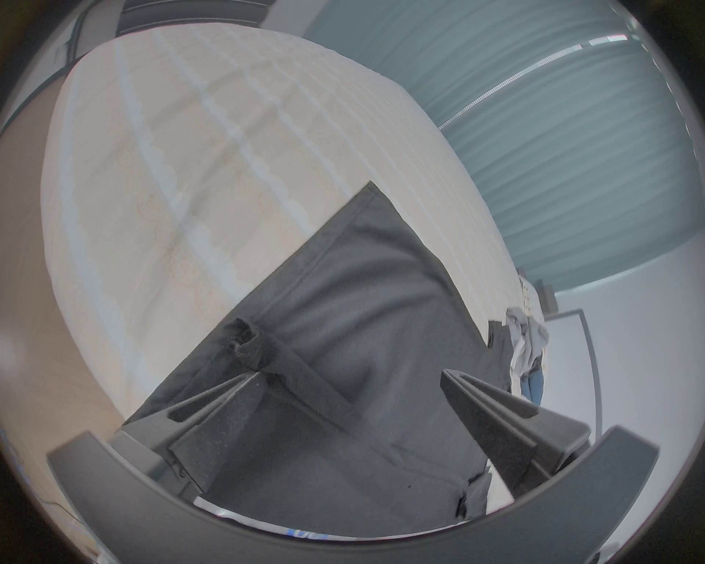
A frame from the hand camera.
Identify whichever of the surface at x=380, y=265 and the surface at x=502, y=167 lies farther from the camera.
surface at x=502, y=167
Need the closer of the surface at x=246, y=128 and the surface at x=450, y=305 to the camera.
surface at x=246, y=128
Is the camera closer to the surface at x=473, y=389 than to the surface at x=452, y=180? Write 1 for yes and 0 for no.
1
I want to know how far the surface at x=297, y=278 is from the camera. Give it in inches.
5.2
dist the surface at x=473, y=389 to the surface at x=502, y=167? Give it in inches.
66.5
